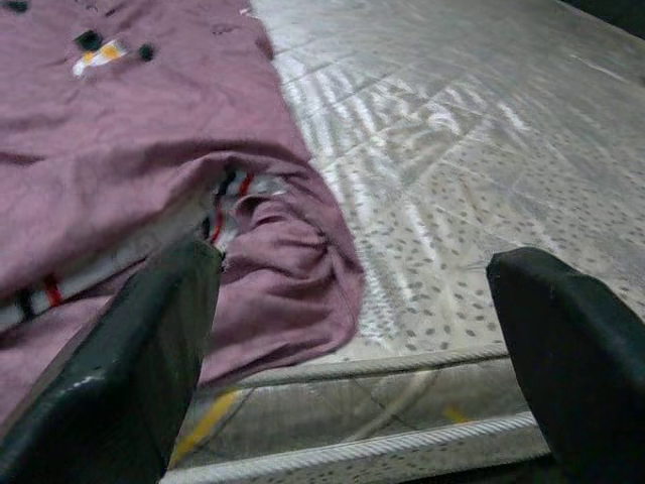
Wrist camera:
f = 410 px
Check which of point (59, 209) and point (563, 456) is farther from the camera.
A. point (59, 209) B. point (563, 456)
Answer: A
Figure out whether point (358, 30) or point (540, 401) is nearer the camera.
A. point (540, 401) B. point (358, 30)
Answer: A
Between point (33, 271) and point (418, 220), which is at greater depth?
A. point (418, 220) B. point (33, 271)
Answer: A
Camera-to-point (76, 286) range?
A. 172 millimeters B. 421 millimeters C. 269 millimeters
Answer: C
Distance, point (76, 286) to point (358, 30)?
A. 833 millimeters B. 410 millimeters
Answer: A
